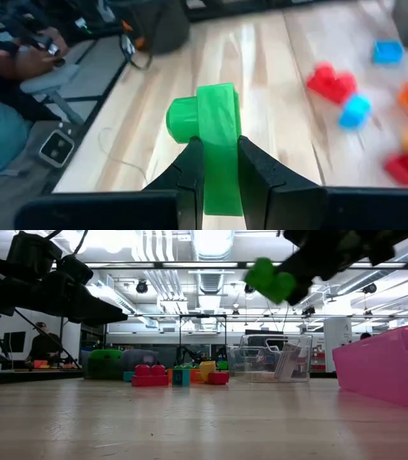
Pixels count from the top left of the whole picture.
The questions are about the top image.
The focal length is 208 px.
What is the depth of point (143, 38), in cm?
44.8
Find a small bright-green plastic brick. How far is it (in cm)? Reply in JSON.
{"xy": [214, 138], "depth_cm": 10.4}
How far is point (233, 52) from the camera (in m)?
0.447
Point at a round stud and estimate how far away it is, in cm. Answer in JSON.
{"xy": [182, 120], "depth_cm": 11.9}
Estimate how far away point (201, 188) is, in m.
0.079
